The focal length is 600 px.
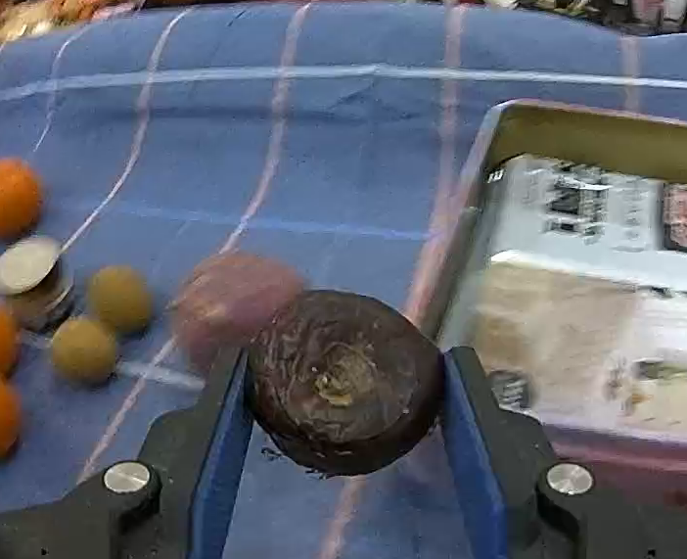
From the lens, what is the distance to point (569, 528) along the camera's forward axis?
0.071 meters

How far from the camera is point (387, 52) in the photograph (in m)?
0.289

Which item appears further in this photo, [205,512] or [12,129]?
[12,129]

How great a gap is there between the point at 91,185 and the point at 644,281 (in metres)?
0.289

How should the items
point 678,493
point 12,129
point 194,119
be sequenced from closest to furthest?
1. point 678,493
2. point 194,119
3. point 12,129

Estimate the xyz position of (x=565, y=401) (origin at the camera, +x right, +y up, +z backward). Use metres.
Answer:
(0.072, -0.041, -0.186)

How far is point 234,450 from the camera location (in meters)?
0.099

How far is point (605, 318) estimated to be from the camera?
20.8 centimetres

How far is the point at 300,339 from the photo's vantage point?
0.373 feet

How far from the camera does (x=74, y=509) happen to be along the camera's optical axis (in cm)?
7.1

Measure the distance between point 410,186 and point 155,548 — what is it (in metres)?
0.229

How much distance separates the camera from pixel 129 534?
0.235ft

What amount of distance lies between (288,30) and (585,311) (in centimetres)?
21.6

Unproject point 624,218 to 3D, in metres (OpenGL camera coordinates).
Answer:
(0.120, 0.024, -0.237)

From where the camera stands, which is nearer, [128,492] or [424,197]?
[128,492]

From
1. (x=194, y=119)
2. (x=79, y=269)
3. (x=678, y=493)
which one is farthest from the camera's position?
(x=194, y=119)

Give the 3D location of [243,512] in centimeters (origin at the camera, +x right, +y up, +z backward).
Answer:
(-3.0, -7.2, -17.4)

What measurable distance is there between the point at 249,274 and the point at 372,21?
17.8 centimetres

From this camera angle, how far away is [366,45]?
0.293 m

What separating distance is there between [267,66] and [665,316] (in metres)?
0.232

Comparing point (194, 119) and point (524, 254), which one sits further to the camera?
point (194, 119)

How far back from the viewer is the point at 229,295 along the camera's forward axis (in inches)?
7.24

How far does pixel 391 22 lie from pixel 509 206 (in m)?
0.120
